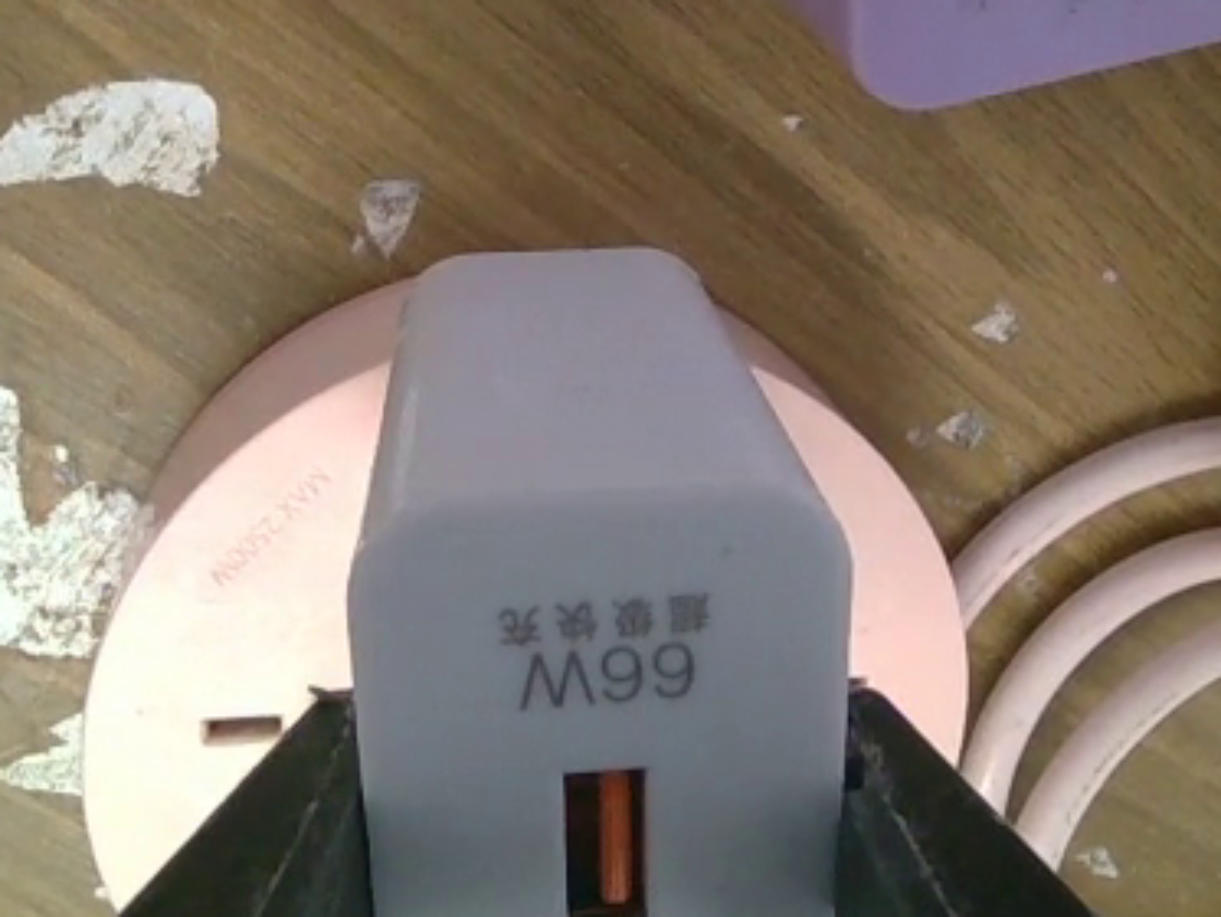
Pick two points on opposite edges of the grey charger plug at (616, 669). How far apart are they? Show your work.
Actual size ≈ 2.7 cm
Opposite edges: (355, 669), (846, 669)
Apparent size = 846 - 355 = 491 px
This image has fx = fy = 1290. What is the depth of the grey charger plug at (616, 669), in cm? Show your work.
Distance from the camera = focal length · actual size / apparent size = 1290 · 2.7 / 491 = 7.1 cm
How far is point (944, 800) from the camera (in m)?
0.071
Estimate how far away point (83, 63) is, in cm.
14.2
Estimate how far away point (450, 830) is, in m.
0.071
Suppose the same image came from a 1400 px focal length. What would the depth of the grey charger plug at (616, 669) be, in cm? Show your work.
Distance from the camera = focal length · actual size / apparent size = 1400 · 2.7 / 491 = 7.7 cm
